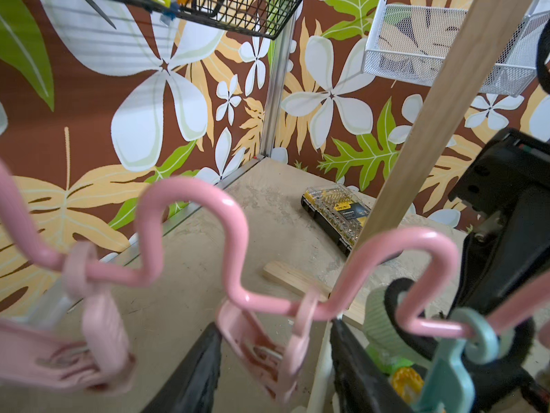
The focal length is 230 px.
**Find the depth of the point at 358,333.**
The point at 358,333 sits about 30.1 centimeters away.

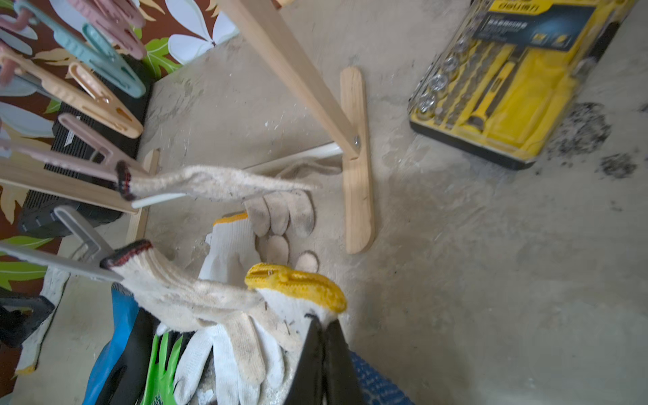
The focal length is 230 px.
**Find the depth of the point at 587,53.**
The point at 587,53 sits about 16.6 centimeters away.

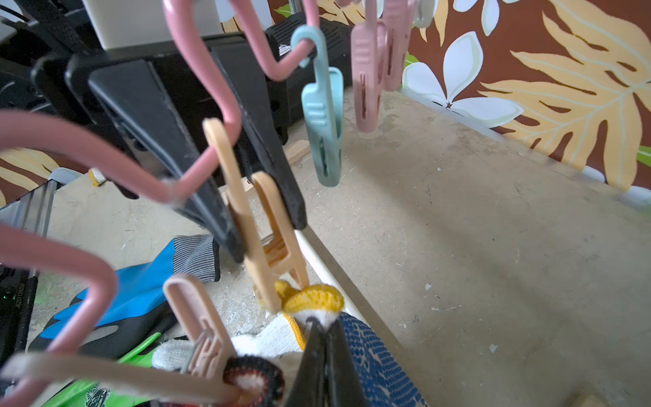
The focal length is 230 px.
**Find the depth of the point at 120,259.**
The point at 120,259 sits about 36.6 centimeters away.

